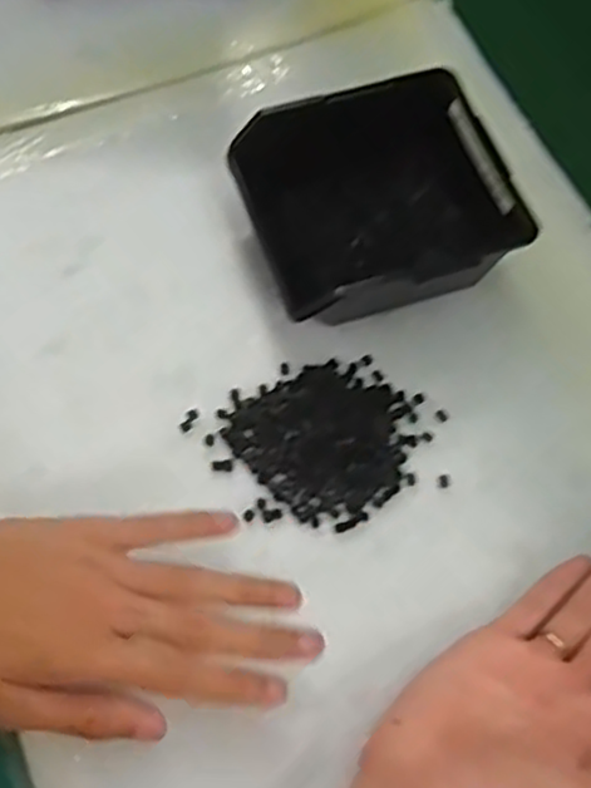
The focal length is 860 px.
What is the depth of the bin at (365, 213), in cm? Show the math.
Opposite edges: (257, 237), (506, 167)
True span ≈ 14.2 cm
Apparent span = √((506 - 257)² + (237 - 167)²) = 259 px
Depth = focal length × true span / apparent span = 860 × 14.2 / 259 = 47.2 cm
